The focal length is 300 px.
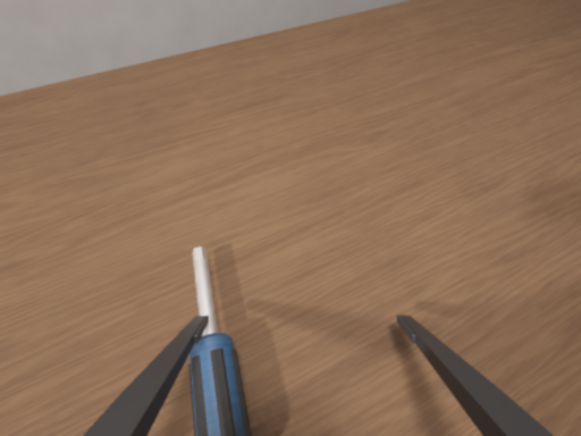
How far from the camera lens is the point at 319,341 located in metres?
0.181

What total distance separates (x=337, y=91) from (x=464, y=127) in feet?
0.460

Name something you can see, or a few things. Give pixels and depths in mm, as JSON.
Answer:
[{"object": "screwdriver", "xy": [215, 369], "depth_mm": 149}]

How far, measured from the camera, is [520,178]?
25.8cm

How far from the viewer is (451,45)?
410 mm

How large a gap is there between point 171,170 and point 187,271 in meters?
0.107

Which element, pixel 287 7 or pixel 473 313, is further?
pixel 287 7

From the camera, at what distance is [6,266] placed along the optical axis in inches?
8.49

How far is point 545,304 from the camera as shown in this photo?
191 millimetres

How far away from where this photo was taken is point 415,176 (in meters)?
0.262

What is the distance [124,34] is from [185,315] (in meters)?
0.481

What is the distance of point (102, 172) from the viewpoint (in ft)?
0.895

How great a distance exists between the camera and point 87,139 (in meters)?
0.302

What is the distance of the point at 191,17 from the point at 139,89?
0.219 metres

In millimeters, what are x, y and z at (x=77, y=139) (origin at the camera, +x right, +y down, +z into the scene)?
(-214, -79, 302)

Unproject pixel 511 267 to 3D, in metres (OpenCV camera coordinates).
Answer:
(0.153, 0.034, 0.208)

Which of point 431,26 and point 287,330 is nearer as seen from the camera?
point 287,330

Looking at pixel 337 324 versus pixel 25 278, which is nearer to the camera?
pixel 337 324
